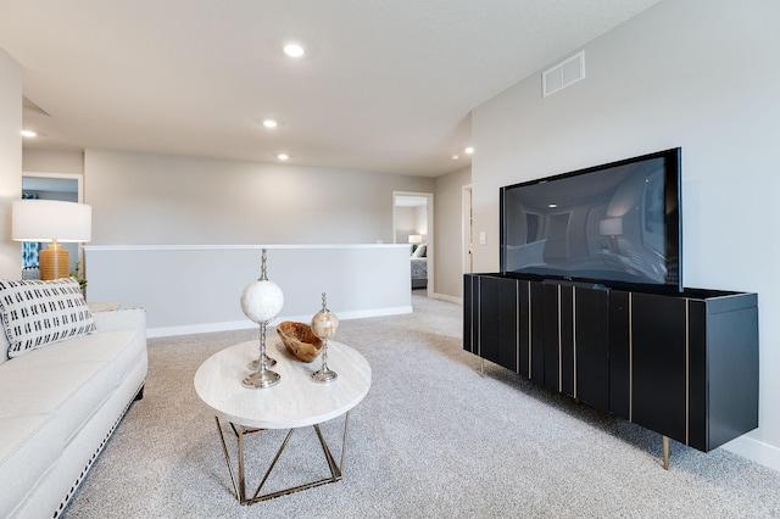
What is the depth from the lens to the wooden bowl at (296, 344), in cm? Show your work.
Opposite edges: (283, 321), (314, 360)
True size across the view ≈ 25.0 cm
Apparent size = sqrt((314 - 283)^2 + (360 - 321)^2) = 50 px
Focal length ≈ 360 px
Depth = focal length * true size / apparent size = 360 * 25.0 / 50 = 180.0 cm
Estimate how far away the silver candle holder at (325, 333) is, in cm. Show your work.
Opposite edges: (324, 292), (324, 383)
True size across the view ≈ 38.5 cm
Apparent size = 383 - 292 = 91 px
Depth = focal length * true size / apparent size = 360 * 38.5 / 91 = 152.3 cm
